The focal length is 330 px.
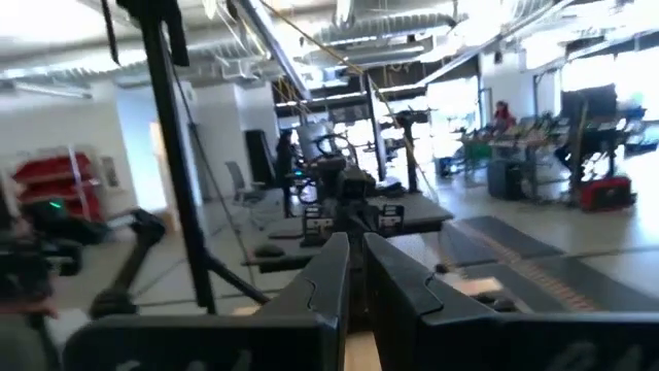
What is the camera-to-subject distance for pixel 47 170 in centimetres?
437.5

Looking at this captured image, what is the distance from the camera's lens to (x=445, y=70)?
17.798 ft

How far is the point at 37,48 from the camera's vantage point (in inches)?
155.51

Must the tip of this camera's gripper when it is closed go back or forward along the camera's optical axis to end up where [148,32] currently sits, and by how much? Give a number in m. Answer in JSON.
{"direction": "forward", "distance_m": 0.596}

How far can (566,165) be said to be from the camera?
4266 millimetres

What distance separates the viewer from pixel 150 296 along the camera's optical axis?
126.11 inches

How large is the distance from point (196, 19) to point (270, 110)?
174.2 cm

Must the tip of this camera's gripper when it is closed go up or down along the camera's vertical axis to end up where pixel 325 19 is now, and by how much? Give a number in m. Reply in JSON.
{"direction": "up", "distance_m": 2.232}

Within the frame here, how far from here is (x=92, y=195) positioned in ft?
15.310

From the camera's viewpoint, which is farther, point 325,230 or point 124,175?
point 124,175

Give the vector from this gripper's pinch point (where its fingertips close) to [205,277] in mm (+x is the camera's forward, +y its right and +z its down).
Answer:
(678, -296, 194)

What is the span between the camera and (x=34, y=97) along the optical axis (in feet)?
13.999

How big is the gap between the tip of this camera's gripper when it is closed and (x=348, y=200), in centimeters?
48.8

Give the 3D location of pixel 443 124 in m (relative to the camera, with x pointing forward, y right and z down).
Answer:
(5.535, 1.918, -1.039)

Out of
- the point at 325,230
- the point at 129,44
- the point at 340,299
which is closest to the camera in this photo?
the point at 340,299

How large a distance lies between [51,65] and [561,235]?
19.861 feet

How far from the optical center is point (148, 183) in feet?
16.572

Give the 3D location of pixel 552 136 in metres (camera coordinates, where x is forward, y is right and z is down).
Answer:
(4.535, 3.065, -0.688)

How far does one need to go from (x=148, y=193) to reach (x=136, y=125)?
3.346 ft

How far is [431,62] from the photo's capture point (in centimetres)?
547.4

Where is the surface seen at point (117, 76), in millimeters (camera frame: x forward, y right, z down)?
(4708, -2949, -1557)

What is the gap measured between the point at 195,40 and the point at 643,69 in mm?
5871

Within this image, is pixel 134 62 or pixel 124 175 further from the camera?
pixel 124 175

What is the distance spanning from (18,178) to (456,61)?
641.1cm

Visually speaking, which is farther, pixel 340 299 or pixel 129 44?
pixel 129 44

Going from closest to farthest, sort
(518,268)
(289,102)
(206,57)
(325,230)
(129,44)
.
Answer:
(325,230)
(518,268)
(129,44)
(206,57)
(289,102)

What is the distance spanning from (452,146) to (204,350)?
19.508ft
